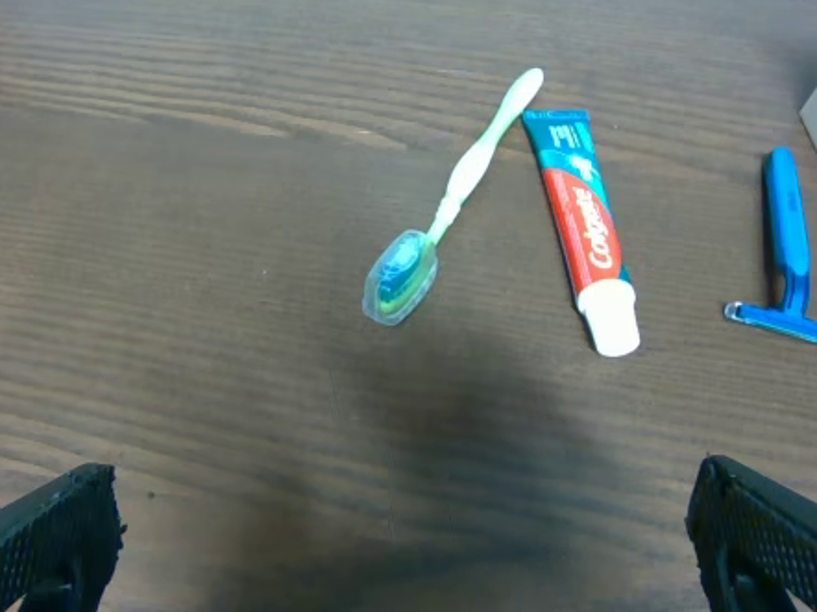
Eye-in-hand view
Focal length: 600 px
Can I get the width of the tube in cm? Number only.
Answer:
2.2
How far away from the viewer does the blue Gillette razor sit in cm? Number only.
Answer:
23.4
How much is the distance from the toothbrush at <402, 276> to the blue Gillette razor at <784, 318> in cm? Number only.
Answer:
15.2
